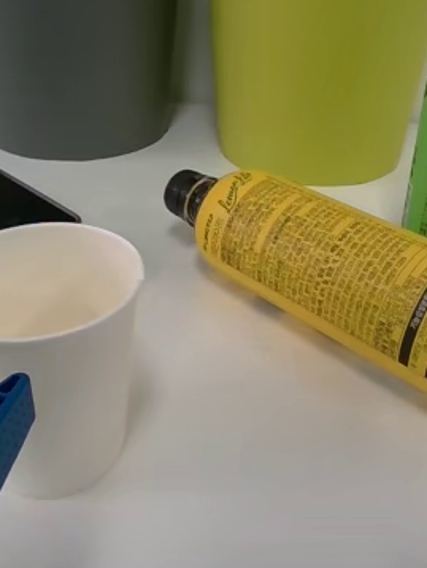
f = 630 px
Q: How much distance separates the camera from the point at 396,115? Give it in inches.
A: about 18 inches
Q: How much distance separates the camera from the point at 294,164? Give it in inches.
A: about 18 inches
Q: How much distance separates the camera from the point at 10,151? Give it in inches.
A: about 20 inches
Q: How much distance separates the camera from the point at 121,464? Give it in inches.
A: about 10 inches
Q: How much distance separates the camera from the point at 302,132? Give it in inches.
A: about 18 inches
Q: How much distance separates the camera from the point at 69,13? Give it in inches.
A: about 17 inches
